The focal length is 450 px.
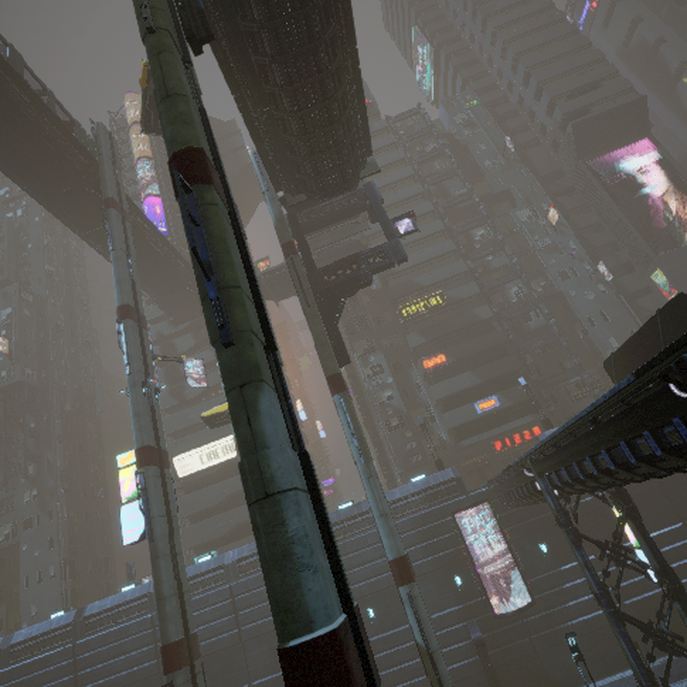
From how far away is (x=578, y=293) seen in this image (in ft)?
162

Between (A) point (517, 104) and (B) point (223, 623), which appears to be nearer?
(B) point (223, 623)

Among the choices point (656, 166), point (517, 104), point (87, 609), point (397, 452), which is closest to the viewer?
point (87, 609)

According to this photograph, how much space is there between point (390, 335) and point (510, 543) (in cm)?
2568

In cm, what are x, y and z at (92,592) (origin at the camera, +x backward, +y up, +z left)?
(-5382, -2908, 2935)

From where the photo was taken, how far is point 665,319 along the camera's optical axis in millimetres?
16694

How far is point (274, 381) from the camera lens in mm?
8246

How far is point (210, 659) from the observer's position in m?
31.4

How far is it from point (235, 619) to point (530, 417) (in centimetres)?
2971

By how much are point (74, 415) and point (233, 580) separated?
137 feet

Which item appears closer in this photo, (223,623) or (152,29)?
(152,29)

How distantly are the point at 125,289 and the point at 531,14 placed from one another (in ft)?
214

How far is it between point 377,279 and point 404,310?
24.3 feet

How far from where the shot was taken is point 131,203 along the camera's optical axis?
124ft

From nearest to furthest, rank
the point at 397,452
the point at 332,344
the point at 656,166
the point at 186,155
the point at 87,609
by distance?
the point at 186,155, the point at 332,344, the point at 87,609, the point at 397,452, the point at 656,166

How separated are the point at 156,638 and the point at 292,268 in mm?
27469

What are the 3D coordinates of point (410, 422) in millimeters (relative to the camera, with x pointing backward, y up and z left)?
(-45770, -7887, -6667)

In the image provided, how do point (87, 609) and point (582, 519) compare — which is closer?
point (582, 519)

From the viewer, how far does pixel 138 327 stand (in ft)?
90.8

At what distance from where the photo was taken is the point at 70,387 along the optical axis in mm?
64470

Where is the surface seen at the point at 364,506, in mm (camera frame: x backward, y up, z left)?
(-33771, -11940, -1556)

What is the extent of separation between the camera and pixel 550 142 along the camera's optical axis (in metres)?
57.7

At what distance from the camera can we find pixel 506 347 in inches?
1912
